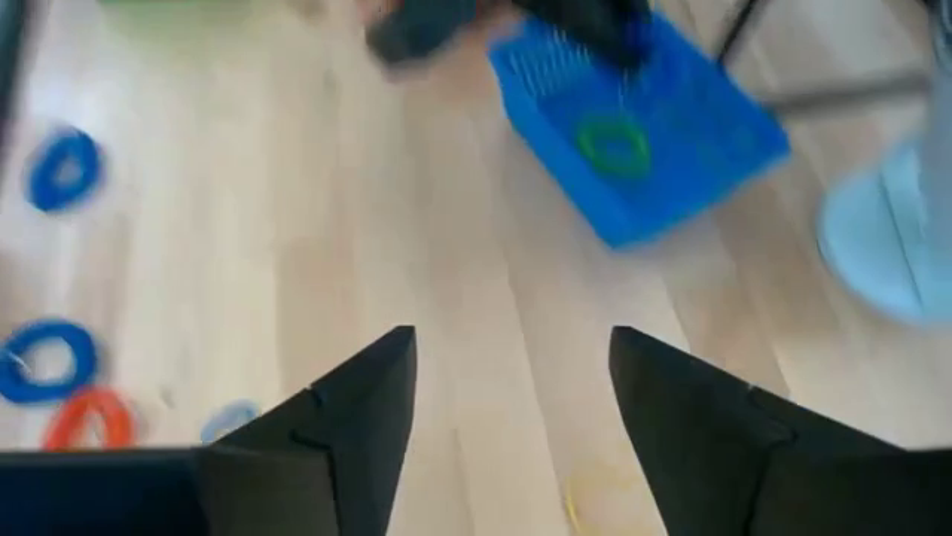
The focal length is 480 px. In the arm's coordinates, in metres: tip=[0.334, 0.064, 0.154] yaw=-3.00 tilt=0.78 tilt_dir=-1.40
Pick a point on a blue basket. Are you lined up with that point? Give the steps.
Blue basket: at (652, 139)
Going straight down, the gripper lands at: (502, 424)
Gap right in the image ~ 0.108 m
Gap up in the image ~ 0.189 m
Image right, in the arm's axes = (cos(yaw), sin(yaw)) = (cos(-3.00), sin(-3.00)) = (-0.990, -0.141)
Image up, in the arm's axes = (-sin(yaw), cos(yaw)) = (0.141, -0.990)
Move = gap right * image right + gap up * image up = 0.108 * (-0.990, -0.141) + 0.189 * (0.141, -0.990) = (-0.080, -0.202) m
Target = tip + move = (0.334, 0.064) + (-0.080, -0.202) = (0.254, -0.138) m
Distance to move = sqrt((-0.080)**2 + (-0.202)**2) = 0.217 m
Lined up (within 0.02 m)? 0.217 >= 0.02, so no
